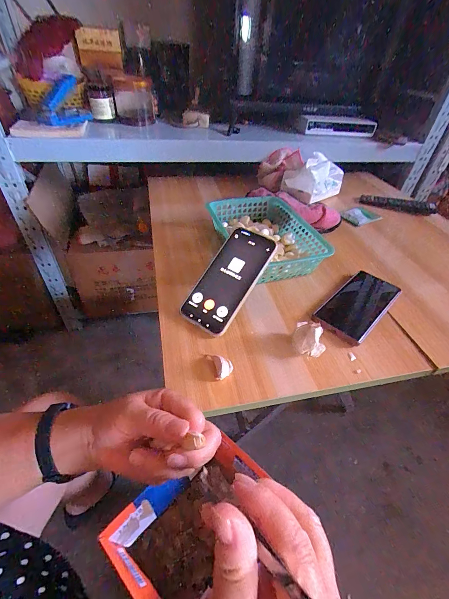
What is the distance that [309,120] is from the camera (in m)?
0.80

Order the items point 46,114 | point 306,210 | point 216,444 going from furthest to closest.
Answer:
point 46,114
point 306,210
point 216,444

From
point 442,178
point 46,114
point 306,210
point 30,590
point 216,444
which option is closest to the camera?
point 216,444

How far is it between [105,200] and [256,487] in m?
0.94

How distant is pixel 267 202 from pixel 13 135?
57.8 cm

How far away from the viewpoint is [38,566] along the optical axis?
347 millimetres

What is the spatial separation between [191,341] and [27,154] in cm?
63.3

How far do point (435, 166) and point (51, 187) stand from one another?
116.3 centimetres

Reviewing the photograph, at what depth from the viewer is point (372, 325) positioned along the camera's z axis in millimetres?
419

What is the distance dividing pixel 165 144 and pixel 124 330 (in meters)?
0.64

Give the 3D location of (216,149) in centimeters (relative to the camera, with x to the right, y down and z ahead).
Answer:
(-2.1, -40.5, 77.5)

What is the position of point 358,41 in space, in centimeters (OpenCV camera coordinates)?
(32.9, -63.1, 70.4)

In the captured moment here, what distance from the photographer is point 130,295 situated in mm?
931

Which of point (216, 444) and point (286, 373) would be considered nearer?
point (216, 444)

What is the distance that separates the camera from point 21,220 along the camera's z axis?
747 mm

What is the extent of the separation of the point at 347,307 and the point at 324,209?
0.813 ft

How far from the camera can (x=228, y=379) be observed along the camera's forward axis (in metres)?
0.35

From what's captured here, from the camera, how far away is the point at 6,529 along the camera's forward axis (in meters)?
0.32

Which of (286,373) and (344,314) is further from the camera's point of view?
(344,314)

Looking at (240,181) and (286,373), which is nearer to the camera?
(286,373)

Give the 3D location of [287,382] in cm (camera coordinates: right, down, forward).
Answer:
(7.7, 10.2, 35.2)

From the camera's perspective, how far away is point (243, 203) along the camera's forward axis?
0.60 m

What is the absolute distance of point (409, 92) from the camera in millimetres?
770
